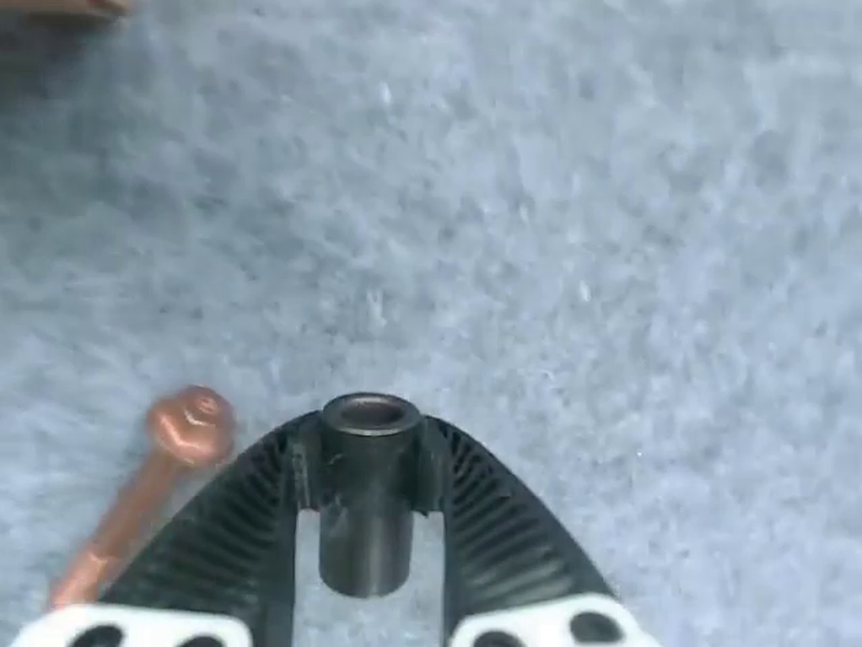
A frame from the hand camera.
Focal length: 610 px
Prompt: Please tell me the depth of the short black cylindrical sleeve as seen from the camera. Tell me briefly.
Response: 11.6 centimeters or so.

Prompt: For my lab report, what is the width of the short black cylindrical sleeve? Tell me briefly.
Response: About 1.8 centimeters across.

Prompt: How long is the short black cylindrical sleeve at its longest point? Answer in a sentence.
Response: I make the short black cylindrical sleeve about 4.0 centimeters.

